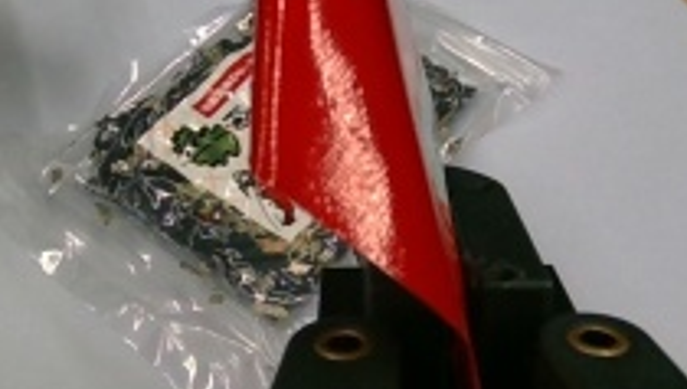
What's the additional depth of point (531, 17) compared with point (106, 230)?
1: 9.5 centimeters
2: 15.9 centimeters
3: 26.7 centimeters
1
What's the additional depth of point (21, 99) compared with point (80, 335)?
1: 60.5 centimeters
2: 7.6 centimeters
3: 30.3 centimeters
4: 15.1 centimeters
2
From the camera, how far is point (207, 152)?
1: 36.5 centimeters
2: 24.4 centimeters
1
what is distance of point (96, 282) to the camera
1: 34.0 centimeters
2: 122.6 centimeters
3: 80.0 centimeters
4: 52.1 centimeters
1
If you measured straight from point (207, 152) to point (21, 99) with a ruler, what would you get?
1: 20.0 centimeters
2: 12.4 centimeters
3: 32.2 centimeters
2
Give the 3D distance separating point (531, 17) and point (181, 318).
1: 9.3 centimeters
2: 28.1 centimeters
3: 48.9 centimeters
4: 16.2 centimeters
2
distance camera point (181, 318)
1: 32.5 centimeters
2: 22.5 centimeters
1
